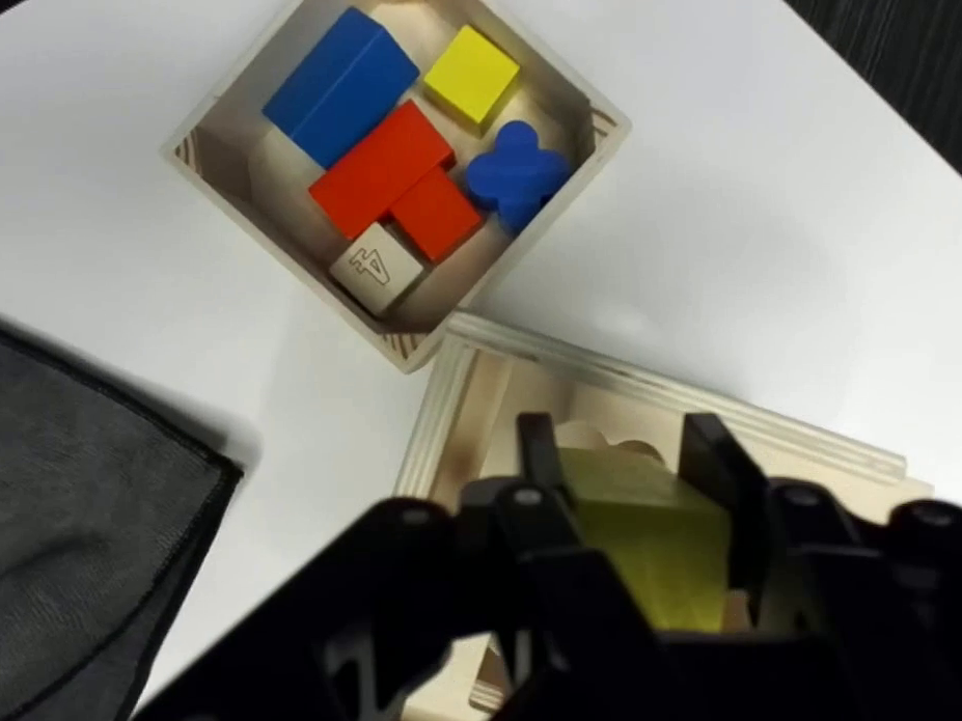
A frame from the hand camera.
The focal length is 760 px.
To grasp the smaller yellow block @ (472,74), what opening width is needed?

1.2 in

